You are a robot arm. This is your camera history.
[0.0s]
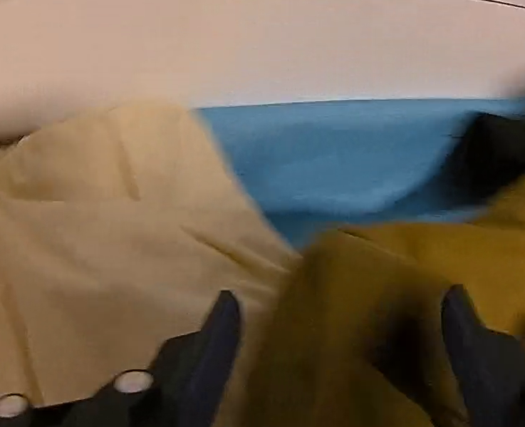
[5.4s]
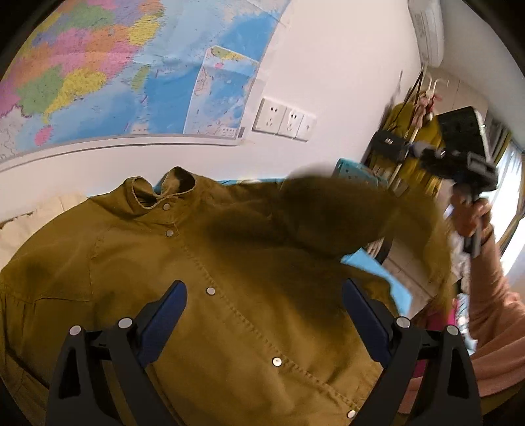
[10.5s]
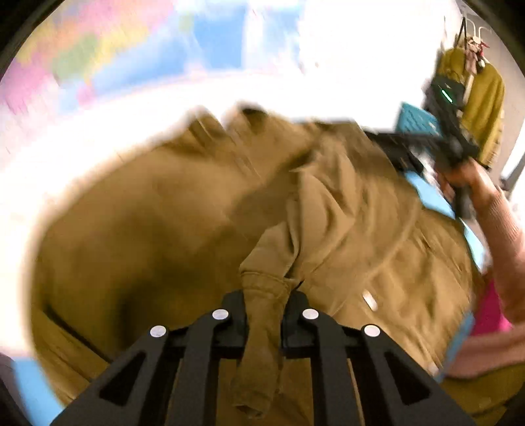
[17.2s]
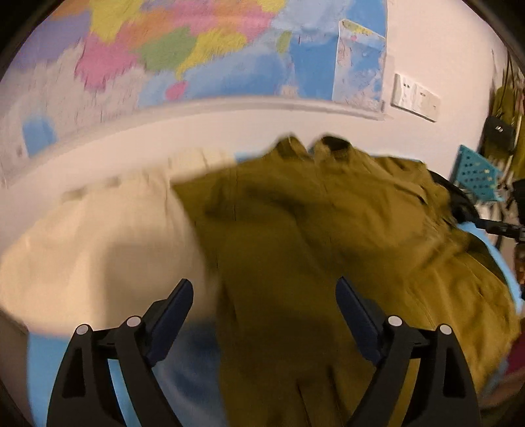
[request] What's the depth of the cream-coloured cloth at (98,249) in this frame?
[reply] About 5.5 inches.
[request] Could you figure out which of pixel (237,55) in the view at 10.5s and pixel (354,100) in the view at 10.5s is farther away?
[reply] Pixel (354,100) in the view at 10.5s.
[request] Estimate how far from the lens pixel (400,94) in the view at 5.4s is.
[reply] About 36.1 inches.
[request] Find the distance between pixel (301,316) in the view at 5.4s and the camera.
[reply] About 9.1 inches.
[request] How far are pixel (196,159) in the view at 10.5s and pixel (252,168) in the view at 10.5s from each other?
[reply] About 3.3 inches.
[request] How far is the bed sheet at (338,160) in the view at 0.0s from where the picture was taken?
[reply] About 13.9 inches.
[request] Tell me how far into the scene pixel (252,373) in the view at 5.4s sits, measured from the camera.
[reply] About 6.2 inches.
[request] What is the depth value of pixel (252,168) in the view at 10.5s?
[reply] About 11.4 inches.
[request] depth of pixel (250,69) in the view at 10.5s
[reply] About 11.4 inches.
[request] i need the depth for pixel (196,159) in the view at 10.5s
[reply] About 10.0 inches.
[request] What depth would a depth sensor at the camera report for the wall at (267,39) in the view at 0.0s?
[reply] About 10.5 inches.
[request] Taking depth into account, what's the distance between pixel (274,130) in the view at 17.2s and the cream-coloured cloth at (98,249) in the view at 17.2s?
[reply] About 12.3 inches.
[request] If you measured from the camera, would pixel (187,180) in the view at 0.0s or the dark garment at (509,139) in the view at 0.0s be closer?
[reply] Pixel (187,180) in the view at 0.0s.
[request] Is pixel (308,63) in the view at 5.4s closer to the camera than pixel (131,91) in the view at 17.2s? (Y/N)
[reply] N.
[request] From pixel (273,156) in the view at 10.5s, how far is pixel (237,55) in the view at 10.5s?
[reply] About 7.9 inches.
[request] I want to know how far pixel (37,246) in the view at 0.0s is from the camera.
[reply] About 7.8 inches.
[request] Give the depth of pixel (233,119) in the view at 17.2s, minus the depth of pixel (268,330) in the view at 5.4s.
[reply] 3.3 inches.
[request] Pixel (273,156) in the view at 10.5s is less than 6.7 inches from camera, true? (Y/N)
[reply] N.
